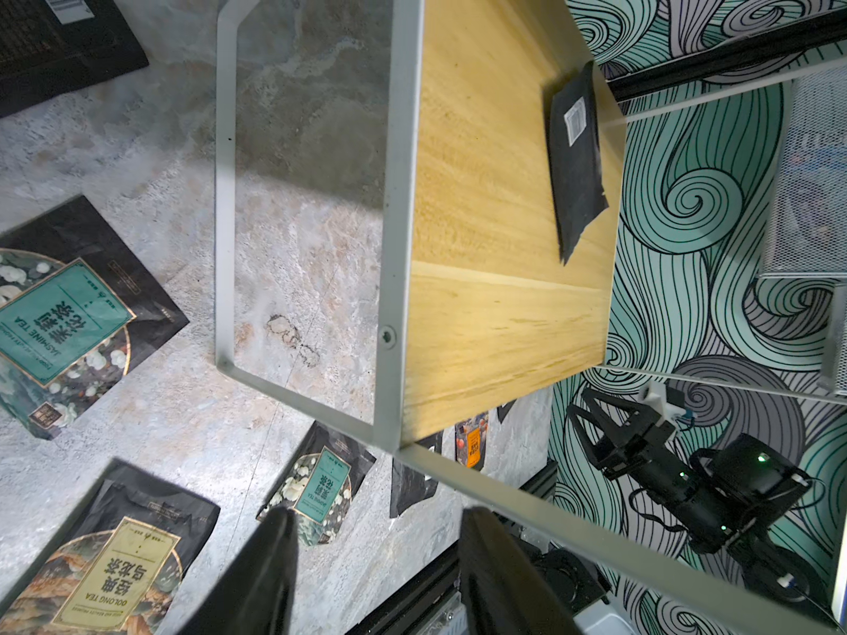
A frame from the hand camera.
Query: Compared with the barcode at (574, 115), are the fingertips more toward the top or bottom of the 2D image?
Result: The fingertips are closer to the bottom edge than the barcode at (574, 115).
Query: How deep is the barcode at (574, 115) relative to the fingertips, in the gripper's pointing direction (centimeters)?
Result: About 16.1 cm.
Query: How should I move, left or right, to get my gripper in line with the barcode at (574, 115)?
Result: Pretty sure it's right.
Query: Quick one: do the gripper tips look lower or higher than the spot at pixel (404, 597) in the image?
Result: In the image, the gripper tips appear higher than the spot at pixel (404, 597).
